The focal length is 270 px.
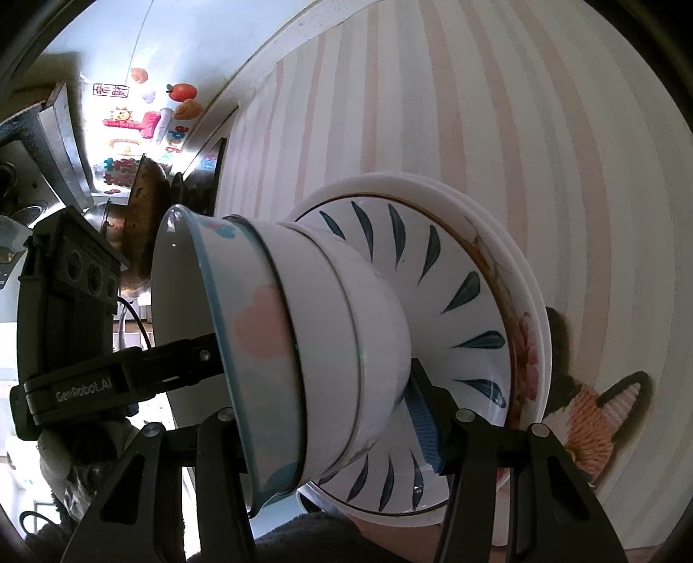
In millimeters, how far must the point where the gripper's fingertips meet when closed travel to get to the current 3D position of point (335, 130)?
174

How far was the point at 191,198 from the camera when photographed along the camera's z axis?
0.395 m

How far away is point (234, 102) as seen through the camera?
12.31 inches

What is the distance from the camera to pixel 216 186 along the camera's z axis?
36.4 centimetres

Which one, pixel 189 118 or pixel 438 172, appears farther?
pixel 189 118

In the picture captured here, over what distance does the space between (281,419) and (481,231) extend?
0.299 feet

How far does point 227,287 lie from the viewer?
6.4 cm

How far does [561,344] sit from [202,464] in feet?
0.469

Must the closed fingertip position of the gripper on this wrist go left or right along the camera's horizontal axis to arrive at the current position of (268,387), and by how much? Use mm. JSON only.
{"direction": "left", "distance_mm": 21}

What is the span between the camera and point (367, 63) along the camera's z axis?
15.9 cm

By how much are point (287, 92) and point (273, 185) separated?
0.119m

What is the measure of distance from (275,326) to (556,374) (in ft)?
0.394

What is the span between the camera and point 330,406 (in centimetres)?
7.7

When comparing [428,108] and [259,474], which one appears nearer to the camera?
[259,474]

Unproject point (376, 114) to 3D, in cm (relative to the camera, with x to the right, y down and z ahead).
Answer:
(2.1, -12.4, 15.7)

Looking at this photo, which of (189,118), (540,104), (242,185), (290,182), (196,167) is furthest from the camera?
(196,167)

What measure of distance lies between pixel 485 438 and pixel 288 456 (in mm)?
61

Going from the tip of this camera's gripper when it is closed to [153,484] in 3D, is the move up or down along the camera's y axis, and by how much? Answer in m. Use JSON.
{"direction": "down", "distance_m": 0.017}

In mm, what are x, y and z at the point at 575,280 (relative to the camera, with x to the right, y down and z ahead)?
(100, -6, 85)

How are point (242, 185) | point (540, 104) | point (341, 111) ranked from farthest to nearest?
point (242, 185)
point (341, 111)
point (540, 104)

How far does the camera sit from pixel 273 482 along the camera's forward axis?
0.215 ft

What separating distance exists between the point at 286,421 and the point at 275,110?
1.022ft

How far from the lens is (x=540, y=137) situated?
8.9 centimetres

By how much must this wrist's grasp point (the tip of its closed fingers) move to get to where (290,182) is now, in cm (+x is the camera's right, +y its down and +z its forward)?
(-5.0, -13.5, 9.3)

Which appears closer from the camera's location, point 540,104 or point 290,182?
point 540,104

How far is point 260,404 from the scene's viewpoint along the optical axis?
0.063 m

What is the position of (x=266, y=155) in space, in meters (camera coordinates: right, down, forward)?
(-0.087, -0.150, 0.258)
